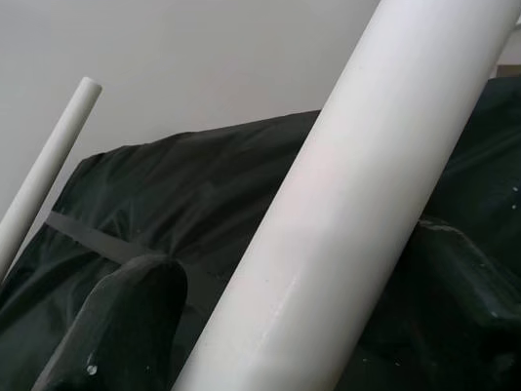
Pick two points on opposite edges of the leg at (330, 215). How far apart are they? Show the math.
True size ≈ 3.0 cm
Edge pixels: (279, 189), (401, 252)
Size in pixels = sqrt((401 - 279)^2 + (252 - 189)^2) = 137 px
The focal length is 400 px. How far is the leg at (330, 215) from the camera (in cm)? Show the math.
Depth = focal length * true size / size in pixels = 400 * 3.0 / 137 = 8.8 cm
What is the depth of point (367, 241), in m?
0.079
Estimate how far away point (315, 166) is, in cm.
8.6
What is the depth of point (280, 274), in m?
0.079
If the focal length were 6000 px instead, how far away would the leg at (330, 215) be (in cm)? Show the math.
Depth = focal length * true size / size in pixels = 6000 * 3.0 / 137 = 131.4 cm
